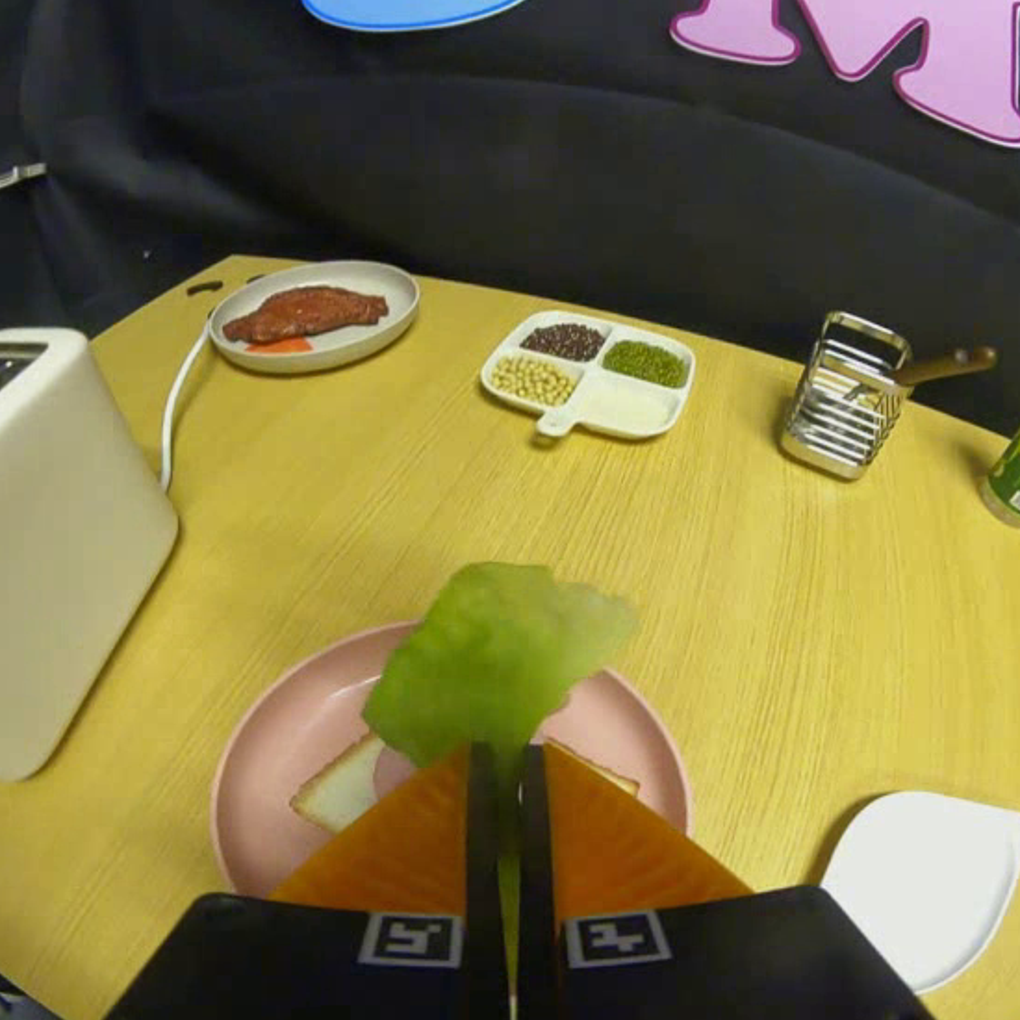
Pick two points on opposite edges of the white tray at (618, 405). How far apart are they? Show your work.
Actual size ≈ 16.9 cm
Edge pixels: (488, 356), (684, 403)
Size in pixels = √((684 − 488)² + (403 − 356)²) = 202 px
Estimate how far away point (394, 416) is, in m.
0.460
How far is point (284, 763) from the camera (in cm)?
23.5
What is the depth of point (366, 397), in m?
0.478
